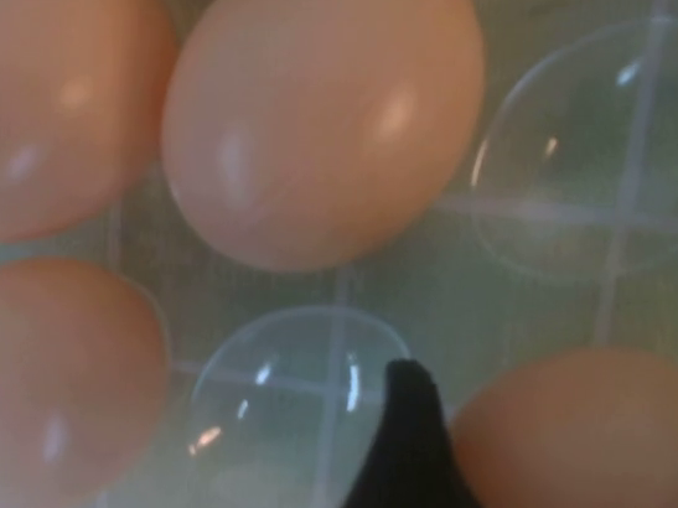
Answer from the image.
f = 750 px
Pixel column 545, row 164 lies at roughly 135 mm from the camera.
Pixel column 378, row 324 sits 147 mm from the camera.
distance from pixel column 136, row 113 to pixel column 310, row 21 is roughly 35 mm
Looking through the camera, pixel column 310, row 21 is about 106 mm away.
The estimated depth of pixel column 5, row 447 from the camera is 129 mm.
Seen from the camera, of pixel column 136, row 113 and pixel column 217, row 428 the further one is pixel column 217, row 428.
Measured point to point, pixel column 378, row 324 and pixel column 559, row 305 are 34 mm apart.
From the lens, pixel column 559, row 305 is about 140 mm away.
